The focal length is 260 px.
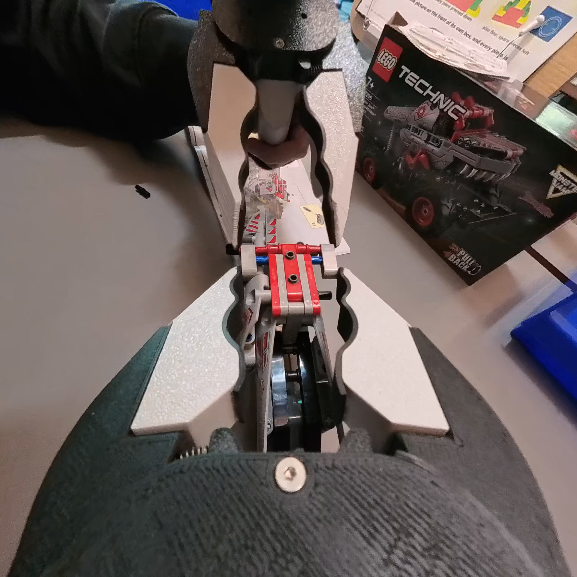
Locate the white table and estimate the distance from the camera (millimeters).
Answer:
(80, 250), 220 millimeters

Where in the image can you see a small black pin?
(143, 191)

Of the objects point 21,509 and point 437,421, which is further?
point 21,509

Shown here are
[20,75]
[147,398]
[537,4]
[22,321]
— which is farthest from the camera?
[537,4]

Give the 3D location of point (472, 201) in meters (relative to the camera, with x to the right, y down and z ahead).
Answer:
(0.189, -0.089, 0.267)

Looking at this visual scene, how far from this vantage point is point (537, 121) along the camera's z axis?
213 millimetres

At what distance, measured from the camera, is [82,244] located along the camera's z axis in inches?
8.83

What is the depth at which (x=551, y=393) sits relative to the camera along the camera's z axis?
0.247 meters

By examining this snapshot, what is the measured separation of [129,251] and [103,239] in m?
0.025

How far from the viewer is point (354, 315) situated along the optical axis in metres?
0.097

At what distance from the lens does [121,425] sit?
0.201 feet

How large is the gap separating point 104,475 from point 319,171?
16.2 cm

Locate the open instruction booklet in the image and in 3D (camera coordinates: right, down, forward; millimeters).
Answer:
(292, 196), at (5, -110, 314)

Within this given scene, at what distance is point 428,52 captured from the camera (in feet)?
0.825

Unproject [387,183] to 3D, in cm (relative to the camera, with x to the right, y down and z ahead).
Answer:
(12.9, -13.7, 34.1)

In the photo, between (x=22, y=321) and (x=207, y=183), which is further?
(x=207, y=183)

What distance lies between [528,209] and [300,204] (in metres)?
0.217

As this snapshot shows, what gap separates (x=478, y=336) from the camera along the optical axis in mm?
265

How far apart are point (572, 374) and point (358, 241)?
229mm

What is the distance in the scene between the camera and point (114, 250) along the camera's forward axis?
22.8 cm
